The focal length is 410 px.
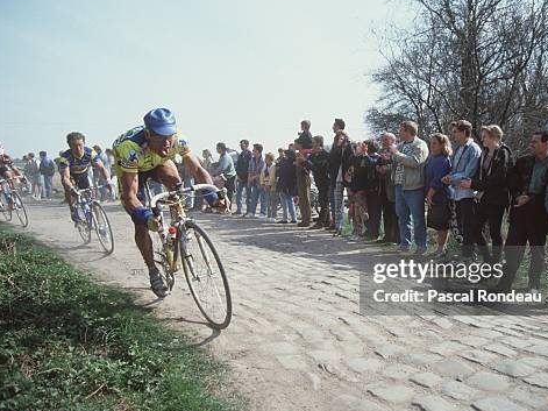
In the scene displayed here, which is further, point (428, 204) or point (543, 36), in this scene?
point (543, 36)

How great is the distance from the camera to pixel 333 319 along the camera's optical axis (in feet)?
15.3

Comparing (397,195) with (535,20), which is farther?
(535,20)

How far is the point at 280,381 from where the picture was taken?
11.3ft

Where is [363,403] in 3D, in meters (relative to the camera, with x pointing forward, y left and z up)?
(3.13, -0.69, -1.51)

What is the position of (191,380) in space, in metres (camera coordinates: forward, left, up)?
(3.35, 0.66, -1.40)

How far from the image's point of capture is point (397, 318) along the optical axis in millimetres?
4738

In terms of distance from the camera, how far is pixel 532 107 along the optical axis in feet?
37.5

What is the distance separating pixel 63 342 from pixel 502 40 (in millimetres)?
11552

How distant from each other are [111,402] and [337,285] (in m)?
3.53

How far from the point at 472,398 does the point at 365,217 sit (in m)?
6.64

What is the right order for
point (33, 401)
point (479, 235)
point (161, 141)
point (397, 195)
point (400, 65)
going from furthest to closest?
point (400, 65), point (397, 195), point (479, 235), point (161, 141), point (33, 401)

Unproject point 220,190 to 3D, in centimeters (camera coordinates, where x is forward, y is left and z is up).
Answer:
(485, 62, 18)

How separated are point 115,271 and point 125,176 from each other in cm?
249

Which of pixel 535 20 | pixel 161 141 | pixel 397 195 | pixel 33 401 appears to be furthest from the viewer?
pixel 535 20

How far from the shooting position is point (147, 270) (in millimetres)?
6835

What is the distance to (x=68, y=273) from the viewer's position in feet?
20.0

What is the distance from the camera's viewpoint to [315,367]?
3.67 metres

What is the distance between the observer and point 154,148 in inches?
195

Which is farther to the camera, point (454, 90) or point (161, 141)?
point (454, 90)

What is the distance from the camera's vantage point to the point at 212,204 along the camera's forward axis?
189 inches

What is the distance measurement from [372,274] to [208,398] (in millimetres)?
3911

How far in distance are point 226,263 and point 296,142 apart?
17.2ft
